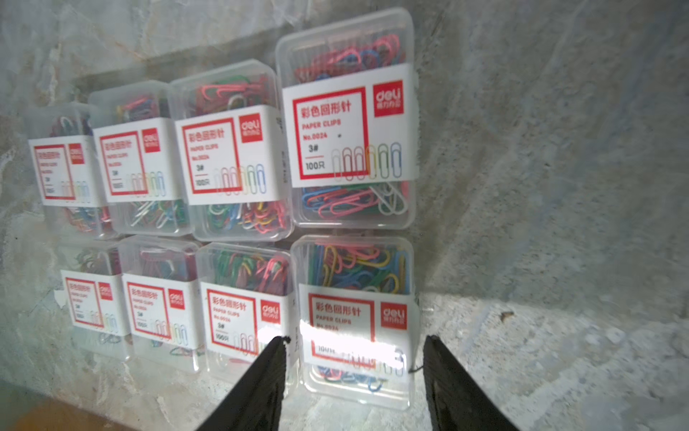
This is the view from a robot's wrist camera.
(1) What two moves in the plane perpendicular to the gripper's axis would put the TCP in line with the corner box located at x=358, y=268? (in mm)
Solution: 2mm to the right, 26mm up
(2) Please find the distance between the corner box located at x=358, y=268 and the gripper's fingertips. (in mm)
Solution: approx 30mm
